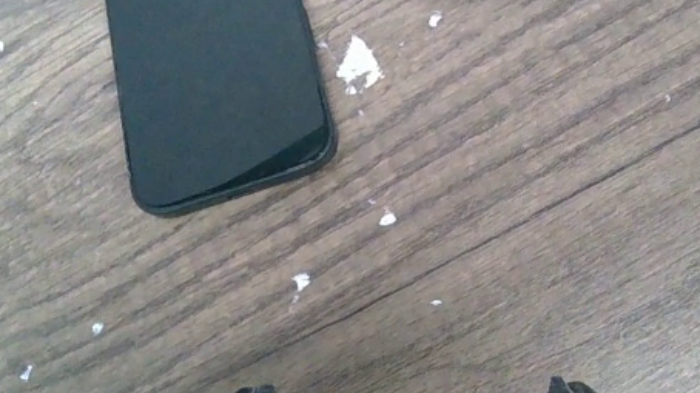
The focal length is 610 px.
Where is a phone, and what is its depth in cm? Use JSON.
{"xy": [222, 99], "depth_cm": 20.6}
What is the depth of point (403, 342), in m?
0.178
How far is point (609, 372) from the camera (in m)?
0.168
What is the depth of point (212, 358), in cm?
18.5
